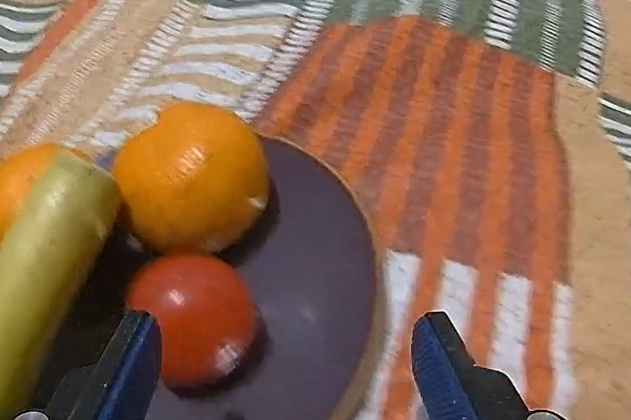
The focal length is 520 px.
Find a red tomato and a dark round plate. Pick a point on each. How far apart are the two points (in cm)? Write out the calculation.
Red tomato: at (195, 316), depth: about 16.0 cm
Dark round plate: at (332, 277), depth: about 19.4 cm
Offset in the image plane: about 4.7 cm
Depth offset = 19.4 - 16.0 = 3.4 cm
Straight-line distance = sqrt(offset in the image plane^2 + depth offset^2) = sqrt(4.7^2 + 3.4^2) = 5.8 cm
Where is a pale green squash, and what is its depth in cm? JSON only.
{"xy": [28, 291], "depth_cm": 16.4}
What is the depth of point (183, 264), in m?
0.171
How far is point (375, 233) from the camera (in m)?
0.218
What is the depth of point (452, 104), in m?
0.291
